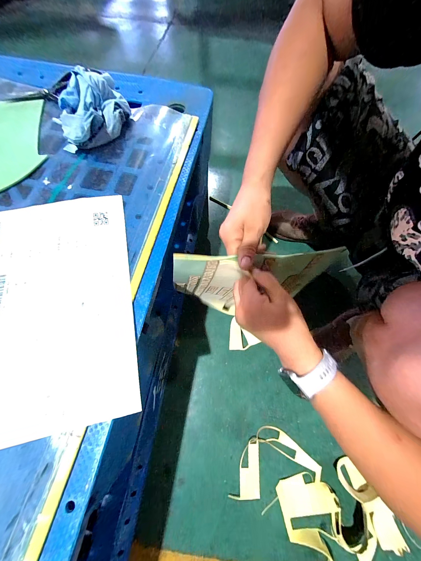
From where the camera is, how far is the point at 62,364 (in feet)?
0.75

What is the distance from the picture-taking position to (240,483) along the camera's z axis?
0.43 meters

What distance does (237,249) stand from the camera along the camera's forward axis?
263 mm

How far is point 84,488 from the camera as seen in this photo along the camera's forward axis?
0.19 meters

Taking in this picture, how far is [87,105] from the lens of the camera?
1.019 feet

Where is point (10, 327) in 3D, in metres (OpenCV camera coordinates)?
(-0.234, 0.055, 0.238)

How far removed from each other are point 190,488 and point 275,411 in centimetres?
24.3

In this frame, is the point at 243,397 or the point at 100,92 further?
the point at 243,397

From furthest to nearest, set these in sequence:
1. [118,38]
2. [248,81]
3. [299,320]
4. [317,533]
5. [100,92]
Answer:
1. [118,38]
2. [248,81]
3. [317,533]
4. [100,92]
5. [299,320]

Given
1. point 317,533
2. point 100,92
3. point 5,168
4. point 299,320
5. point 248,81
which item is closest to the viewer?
point 299,320

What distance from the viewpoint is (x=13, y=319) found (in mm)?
242

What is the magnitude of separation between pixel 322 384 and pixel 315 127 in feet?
1.18

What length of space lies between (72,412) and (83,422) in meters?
0.02

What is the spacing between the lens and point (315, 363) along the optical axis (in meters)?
0.22

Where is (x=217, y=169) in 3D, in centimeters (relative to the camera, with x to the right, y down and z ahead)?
(2.6, -40.8, 74.5)

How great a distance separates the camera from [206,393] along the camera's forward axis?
19.78 inches

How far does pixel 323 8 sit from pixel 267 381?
0.62 metres

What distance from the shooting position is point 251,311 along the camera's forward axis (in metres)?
0.23

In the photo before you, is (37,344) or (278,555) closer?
(37,344)

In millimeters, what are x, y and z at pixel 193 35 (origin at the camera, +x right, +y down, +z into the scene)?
(-100, -1406, 1169)

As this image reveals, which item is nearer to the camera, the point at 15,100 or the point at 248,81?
the point at 15,100

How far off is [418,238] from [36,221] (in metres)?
0.48

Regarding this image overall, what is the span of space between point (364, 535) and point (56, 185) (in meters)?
0.86
